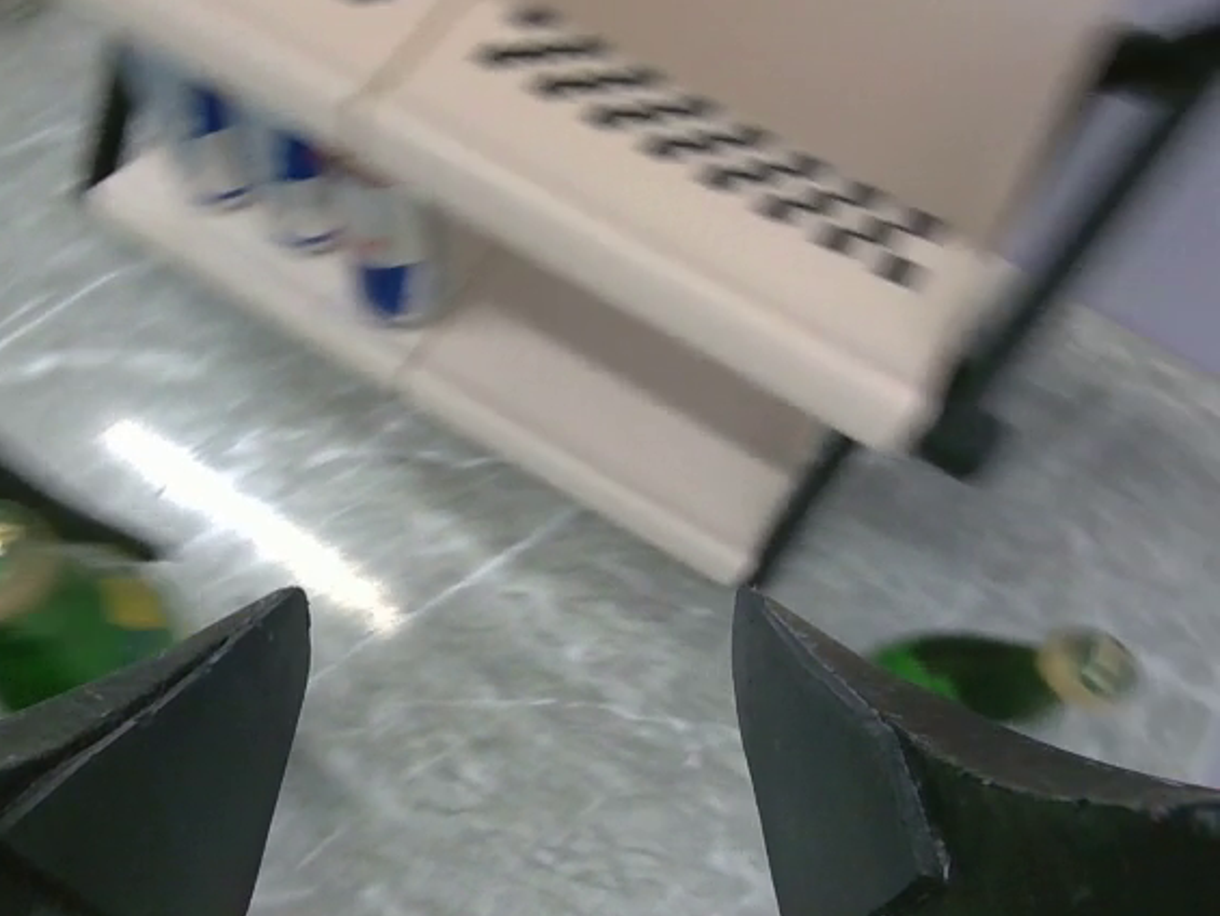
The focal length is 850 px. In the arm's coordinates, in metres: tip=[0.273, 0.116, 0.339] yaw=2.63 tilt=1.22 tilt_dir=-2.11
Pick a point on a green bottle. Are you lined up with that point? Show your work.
Green bottle: at (57, 616)
Spot straight below the gripper: (490, 745)
Error right in the image ≈ -0.116 m
Error up in the image ≈ 0.013 m
Image right, in the arm's axes = (cos(yaw), sin(yaw)) = (cos(2.63), sin(2.63)) = (-0.872, 0.490)
Image up, in the arm's axes = (-sin(yaw), cos(yaw)) = (-0.490, -0.872)
Move = error right × image right + error up × image up = -0.116 × (-0.872, 0.490) + 0.013 × (-0.490, -0.872) = (0.095, -0.068) m
New position = tip + move = (0.273, 0.116) + (0.095, -0.068) = (0.368, 0.048) m
Distance to move = √(0.095² + (-0.068)²) = 0.117 m
Lined up (within 0.02 m)? 0.117 ≥ 0.02, so no
